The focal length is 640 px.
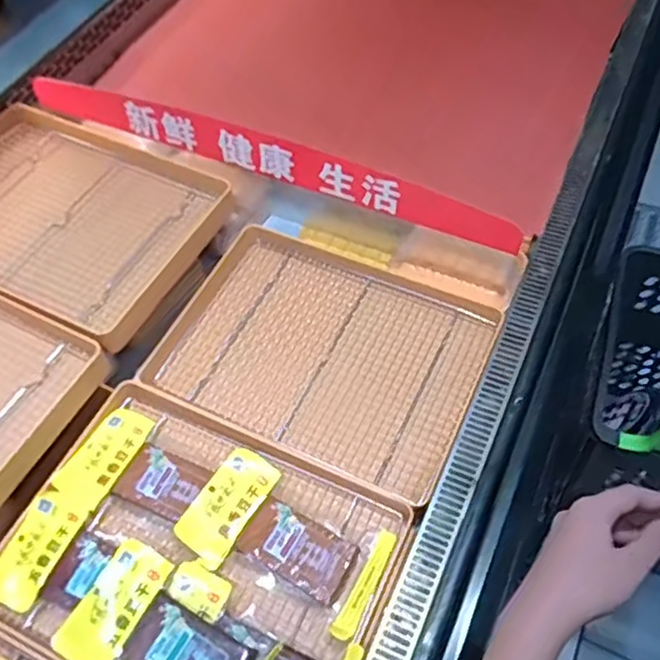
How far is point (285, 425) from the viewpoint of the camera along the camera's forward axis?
79.7 centimetres

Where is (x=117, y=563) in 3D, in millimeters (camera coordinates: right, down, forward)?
(-225, 247, 668)

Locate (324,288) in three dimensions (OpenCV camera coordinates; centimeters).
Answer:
(-0.8, -5.9, 91.4)

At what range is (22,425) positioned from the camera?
739 mm

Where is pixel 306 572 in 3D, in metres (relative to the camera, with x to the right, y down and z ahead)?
(-0.025, 0.258, 0.671)

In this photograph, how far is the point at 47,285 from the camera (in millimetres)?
837

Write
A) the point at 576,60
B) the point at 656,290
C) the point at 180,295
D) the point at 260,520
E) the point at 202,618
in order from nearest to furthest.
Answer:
the point at 202,618, the point at 260,520, the point at 180,295, the point at 656,290, the point at 576,60

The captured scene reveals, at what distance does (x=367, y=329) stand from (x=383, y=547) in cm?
30.2

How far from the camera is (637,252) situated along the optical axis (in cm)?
109.8

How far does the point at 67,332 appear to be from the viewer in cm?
78.2

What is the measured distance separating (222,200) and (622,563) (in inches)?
28.71

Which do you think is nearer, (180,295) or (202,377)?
(202,377)

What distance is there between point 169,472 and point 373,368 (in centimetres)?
29.0

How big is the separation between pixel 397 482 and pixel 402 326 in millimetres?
220

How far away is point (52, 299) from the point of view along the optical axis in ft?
2.696

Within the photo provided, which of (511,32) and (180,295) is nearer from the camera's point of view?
(180,295)

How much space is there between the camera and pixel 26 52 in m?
0.908

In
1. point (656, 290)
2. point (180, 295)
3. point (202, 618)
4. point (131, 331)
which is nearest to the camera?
point (202, 618)

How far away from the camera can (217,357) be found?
870mm

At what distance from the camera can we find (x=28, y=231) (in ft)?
2.951

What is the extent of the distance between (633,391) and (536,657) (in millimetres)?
1050

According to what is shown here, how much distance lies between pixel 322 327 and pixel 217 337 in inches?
5.75

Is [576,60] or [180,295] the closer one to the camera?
[180,295]
